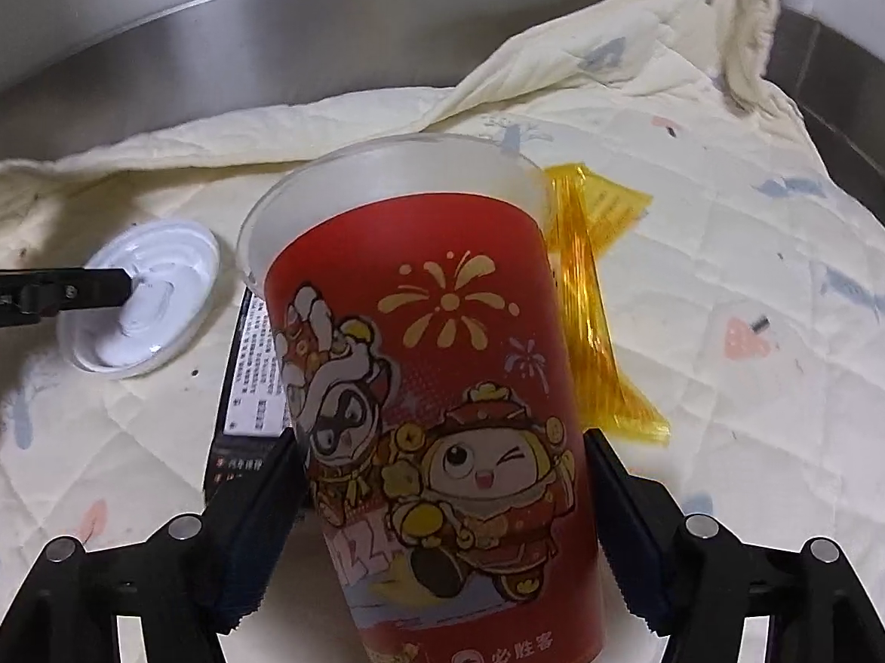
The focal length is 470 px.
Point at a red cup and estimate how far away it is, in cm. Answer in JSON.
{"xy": [396, 262], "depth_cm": 8.5}
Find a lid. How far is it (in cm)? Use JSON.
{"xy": [170, 258], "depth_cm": 21.3}
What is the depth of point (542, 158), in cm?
27.0
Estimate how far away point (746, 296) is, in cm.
19.9
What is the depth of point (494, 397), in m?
0.082
